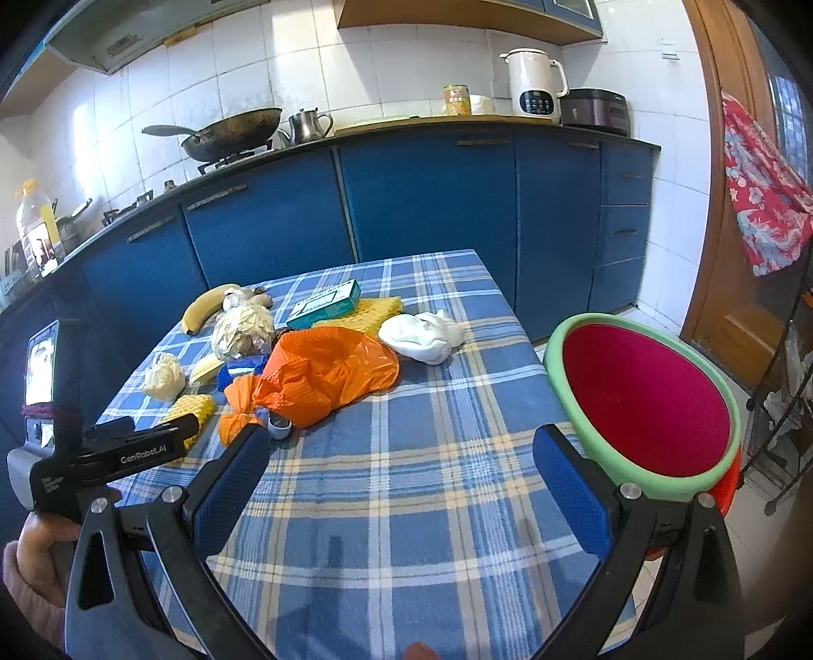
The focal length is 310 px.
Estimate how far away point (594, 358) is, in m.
0.348
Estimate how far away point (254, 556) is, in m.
0.145
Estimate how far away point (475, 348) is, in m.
0.295
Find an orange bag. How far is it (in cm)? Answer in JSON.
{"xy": [351, 356], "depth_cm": 28.1}
